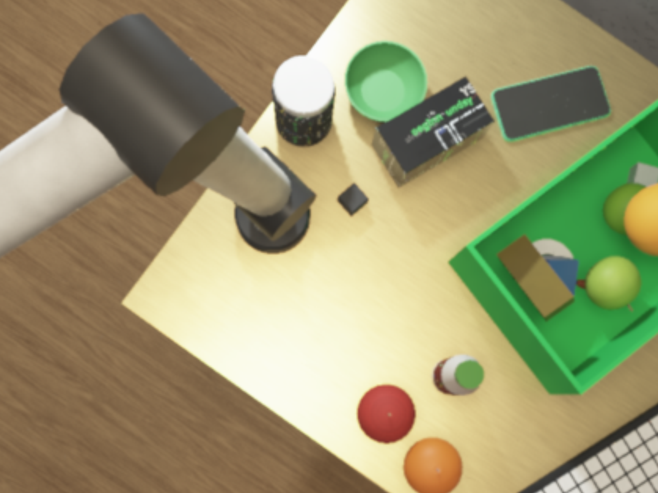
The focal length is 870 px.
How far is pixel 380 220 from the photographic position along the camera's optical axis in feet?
3.48

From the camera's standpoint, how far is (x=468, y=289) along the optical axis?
3.435 ft

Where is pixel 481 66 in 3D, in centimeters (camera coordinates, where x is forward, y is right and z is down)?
(109.6, 19.1, -22.5)

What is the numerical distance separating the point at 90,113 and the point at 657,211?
664 millimetres

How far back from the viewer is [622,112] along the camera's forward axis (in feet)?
3.58

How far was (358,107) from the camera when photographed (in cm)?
106.0

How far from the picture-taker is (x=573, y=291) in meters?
1.00

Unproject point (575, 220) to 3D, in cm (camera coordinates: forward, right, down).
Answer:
(106.4, 30.2, -3.2)

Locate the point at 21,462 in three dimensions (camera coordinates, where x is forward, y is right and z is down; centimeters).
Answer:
(178.8, -62.5, 43.9)

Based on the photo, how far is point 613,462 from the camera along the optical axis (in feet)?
3.30

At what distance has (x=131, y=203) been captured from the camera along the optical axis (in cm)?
188.4

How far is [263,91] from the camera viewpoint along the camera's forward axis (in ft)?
6.35

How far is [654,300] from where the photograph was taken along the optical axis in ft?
3.45

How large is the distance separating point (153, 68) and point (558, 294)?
0.62 m
